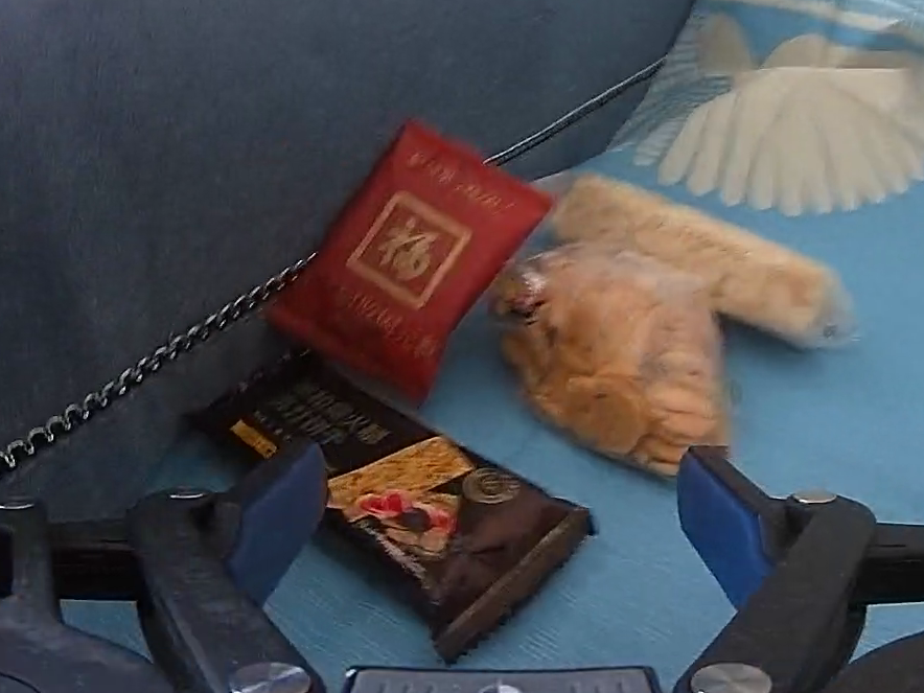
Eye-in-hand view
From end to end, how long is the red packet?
8.1 cm

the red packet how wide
5.2 cm

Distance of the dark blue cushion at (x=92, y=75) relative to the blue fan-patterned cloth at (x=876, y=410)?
26.8 cm

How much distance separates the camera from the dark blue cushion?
16.3 cm

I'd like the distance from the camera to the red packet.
23.9 cm

